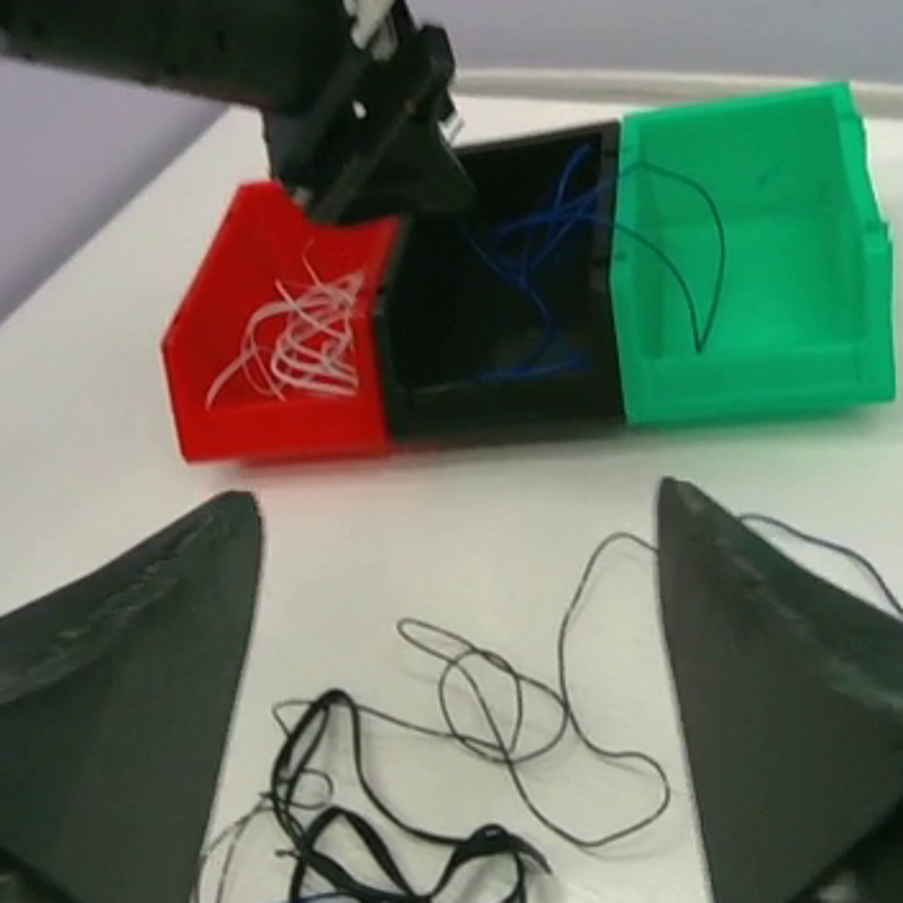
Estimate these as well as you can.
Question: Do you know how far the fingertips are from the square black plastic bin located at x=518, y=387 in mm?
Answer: 334 mm

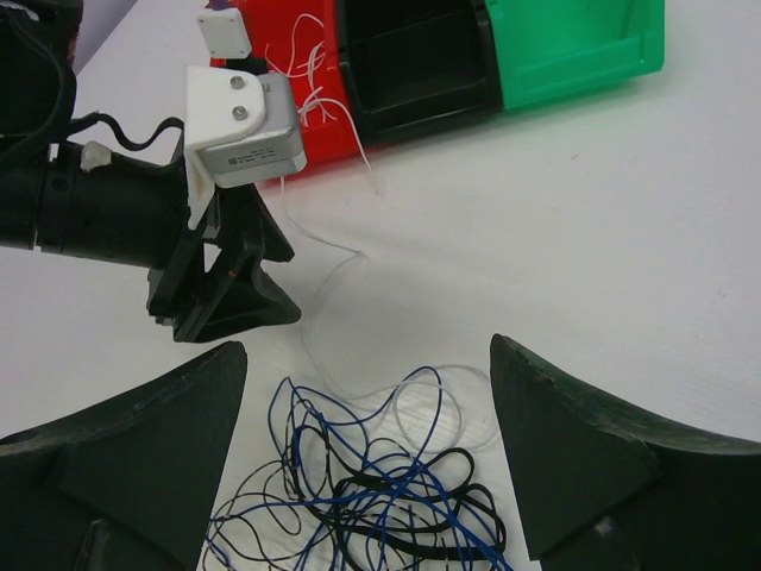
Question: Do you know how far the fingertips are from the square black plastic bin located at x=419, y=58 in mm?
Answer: 397 mm

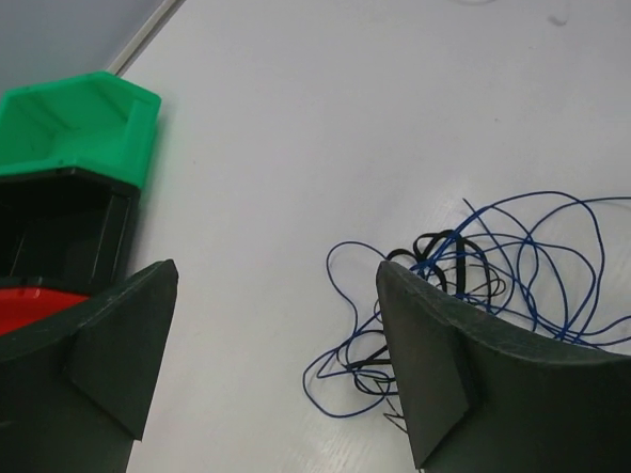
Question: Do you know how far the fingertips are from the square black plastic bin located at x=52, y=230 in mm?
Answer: 430 mm

